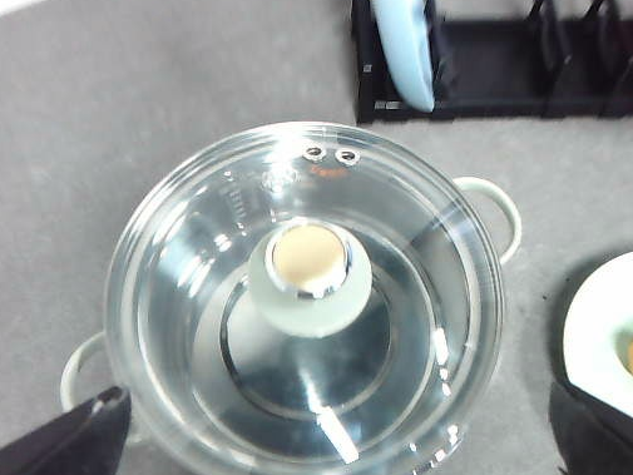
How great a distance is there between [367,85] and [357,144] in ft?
0.510

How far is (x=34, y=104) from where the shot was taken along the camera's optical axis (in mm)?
584

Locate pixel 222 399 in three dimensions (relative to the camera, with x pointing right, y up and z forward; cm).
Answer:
(-6.8, -11.8, 41.4)

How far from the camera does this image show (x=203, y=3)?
2.102 feet

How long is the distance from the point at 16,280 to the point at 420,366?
0.351 m

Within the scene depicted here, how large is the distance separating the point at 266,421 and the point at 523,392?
0.702 feet

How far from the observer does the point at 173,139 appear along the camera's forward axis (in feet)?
1.852

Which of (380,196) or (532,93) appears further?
(532,93)

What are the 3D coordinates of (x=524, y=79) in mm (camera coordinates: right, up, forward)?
(215, 163, 587)

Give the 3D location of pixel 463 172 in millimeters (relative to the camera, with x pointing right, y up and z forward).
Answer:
(143, 64, 550)

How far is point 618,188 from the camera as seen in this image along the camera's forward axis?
21.37 inches

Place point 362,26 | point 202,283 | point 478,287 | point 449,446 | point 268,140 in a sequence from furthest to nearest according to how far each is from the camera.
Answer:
point 362,26 > point 202,283 > point 268,140 > point 478,287 > point 449,446

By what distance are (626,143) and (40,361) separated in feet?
1.893

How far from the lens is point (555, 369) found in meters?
0.469

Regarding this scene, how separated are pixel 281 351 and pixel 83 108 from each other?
32.9 centimetres

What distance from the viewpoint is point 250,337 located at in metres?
0.436

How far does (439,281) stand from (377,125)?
21.1cm

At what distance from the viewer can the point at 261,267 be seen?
0.321 metres

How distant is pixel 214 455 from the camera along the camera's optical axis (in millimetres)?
311

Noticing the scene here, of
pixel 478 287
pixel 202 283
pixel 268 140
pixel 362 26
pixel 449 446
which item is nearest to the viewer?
pixel 449 446

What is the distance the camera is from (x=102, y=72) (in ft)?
1.969

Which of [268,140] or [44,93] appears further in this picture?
[44,93]
